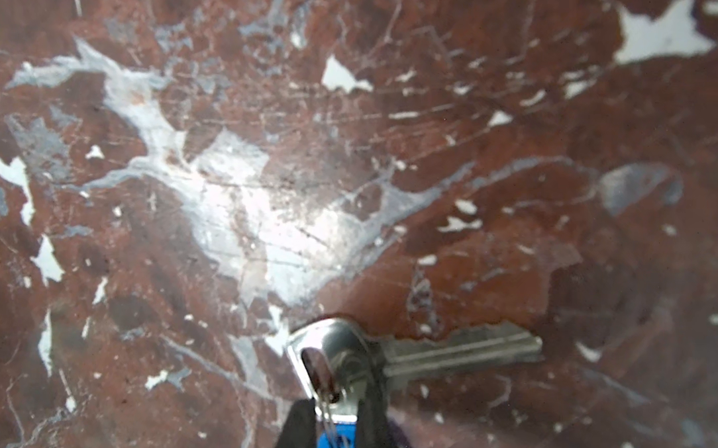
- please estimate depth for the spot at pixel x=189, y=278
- 107 millimeters
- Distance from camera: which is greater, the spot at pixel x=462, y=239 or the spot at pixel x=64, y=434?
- the spot at pixel x=64, y=434
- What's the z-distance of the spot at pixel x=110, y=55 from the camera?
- 87 millimeters
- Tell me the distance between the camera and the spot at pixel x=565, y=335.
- 91 millimeters
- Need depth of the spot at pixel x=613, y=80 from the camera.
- 71 millimeters
